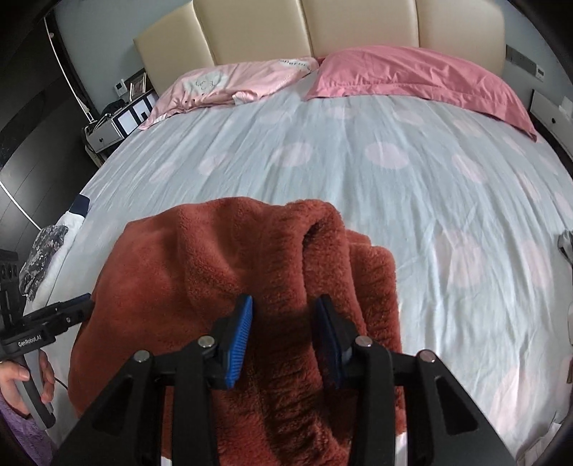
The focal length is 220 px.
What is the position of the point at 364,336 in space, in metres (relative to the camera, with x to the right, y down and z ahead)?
(0.031, 0.036, 0.075)

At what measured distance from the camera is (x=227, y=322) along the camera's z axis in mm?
86

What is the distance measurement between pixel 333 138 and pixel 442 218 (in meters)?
0.221

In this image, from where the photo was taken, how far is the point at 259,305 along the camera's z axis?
10.9cm

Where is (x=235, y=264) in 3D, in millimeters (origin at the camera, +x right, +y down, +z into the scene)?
(-30, 14, 135)

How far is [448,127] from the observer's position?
0.311 metres

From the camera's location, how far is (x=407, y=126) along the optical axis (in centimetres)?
32.8

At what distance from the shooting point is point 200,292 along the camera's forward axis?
12.8 centimetres

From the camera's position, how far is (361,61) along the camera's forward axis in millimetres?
426

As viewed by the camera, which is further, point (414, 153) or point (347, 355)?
point (414, 153)

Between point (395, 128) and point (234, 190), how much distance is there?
0.309 metres

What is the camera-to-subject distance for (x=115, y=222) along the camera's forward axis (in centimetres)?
36.9

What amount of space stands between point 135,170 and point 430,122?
2.381 feet

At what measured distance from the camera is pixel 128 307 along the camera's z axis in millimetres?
128

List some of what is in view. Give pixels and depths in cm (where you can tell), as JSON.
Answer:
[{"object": "rust-red fleece garment", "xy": [229, 286], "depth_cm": 12.6}, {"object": "cream padded headboard", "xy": [358, 28]}, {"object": "bed", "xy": [394, 186], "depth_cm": 25.3}]

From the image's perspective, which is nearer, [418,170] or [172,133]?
[418,170]

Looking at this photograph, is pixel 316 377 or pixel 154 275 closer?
pixel 316 377

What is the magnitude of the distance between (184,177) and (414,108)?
524 mm
